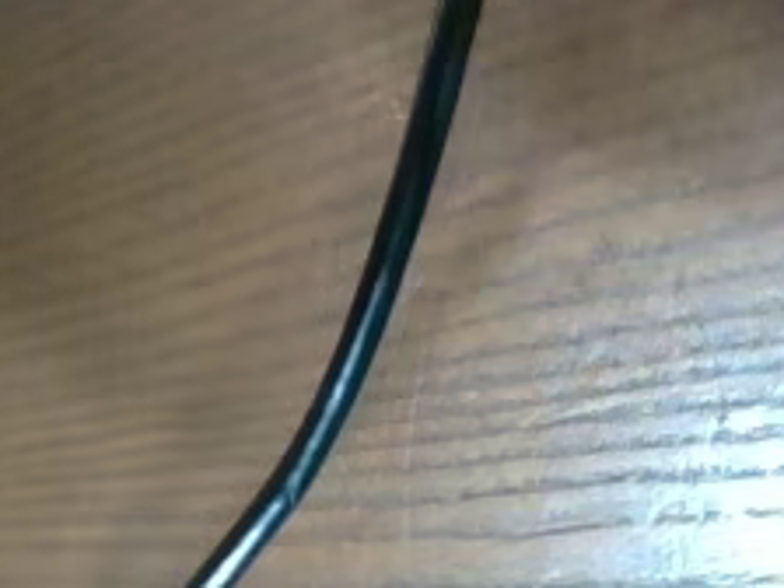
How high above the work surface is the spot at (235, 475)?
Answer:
0.0cm
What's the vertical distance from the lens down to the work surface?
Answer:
13.9cm
